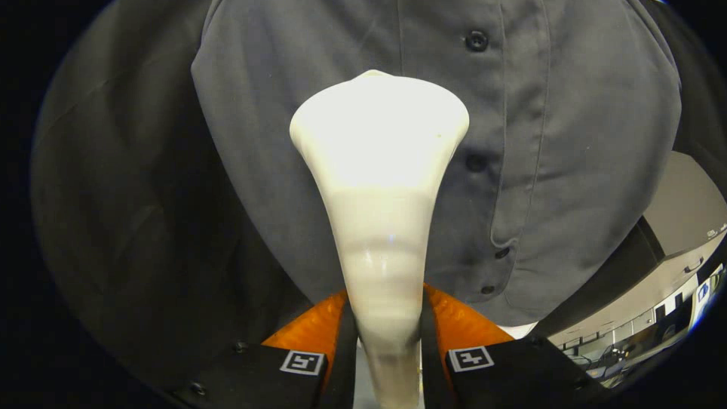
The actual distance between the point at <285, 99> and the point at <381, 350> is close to 21 cm.
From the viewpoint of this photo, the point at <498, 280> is 23 cm away.
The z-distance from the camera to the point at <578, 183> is 16 cm.
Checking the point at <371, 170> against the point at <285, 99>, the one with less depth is the point at <371, 170>.
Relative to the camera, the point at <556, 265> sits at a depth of 21 cm.
